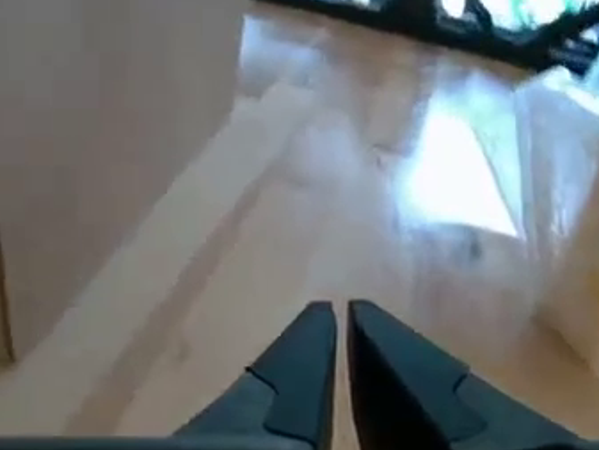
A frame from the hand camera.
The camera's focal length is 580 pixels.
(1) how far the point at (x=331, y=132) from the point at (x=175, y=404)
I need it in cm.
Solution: about 25.4cm
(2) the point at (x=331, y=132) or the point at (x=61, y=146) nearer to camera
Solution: the point at (x=61, y=146)
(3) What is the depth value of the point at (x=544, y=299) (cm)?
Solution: about 27.7cm
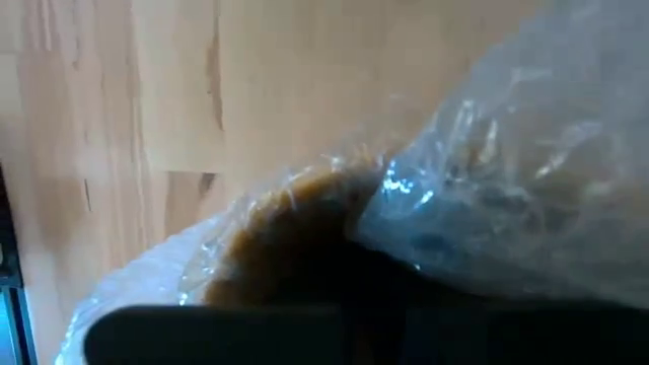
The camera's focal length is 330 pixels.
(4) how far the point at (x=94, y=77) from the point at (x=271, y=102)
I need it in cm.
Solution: about 9.3cm
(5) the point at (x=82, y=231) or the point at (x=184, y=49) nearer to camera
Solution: the point at (x=184, y=49)
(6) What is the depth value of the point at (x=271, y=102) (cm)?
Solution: about 14.5cm
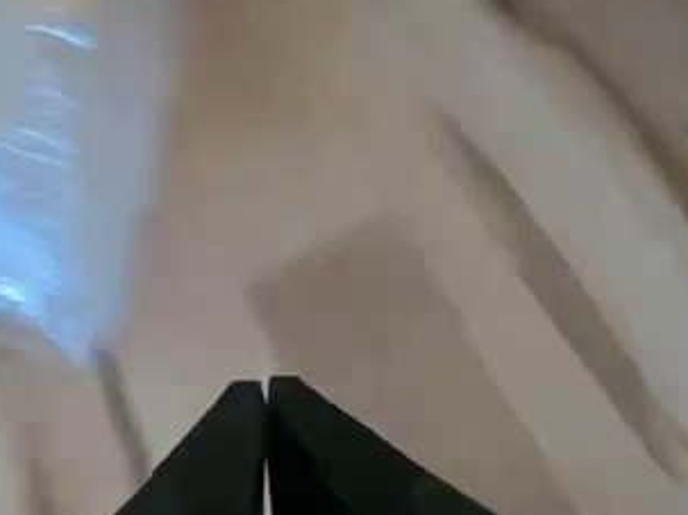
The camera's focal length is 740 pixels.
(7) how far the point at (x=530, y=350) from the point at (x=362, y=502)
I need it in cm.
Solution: about 11.8cm
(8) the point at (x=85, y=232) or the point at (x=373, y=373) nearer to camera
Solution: the point at (x=373, y=373)
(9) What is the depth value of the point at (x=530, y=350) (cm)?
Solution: about 17.9cm
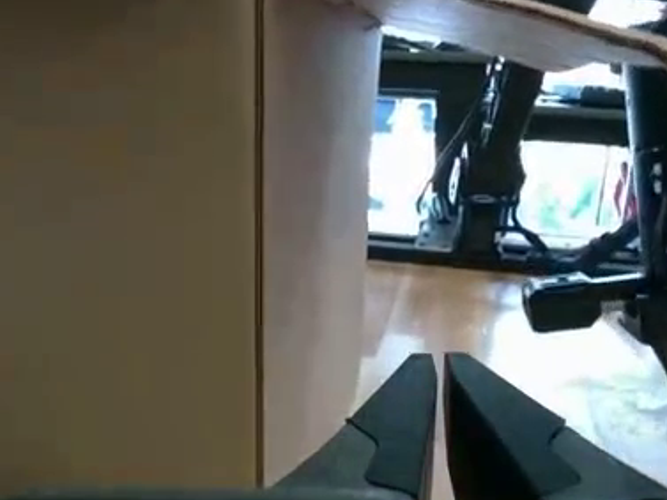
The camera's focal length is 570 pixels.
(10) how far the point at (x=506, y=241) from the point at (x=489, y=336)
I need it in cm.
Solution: about 20.4cm
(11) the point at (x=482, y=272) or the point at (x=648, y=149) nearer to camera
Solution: the point at (x=648, y=149)
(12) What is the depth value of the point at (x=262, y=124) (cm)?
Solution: about 16.9cm
